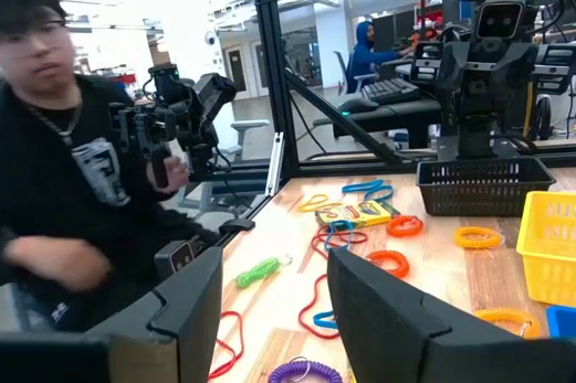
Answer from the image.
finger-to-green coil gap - 36.1 cm.
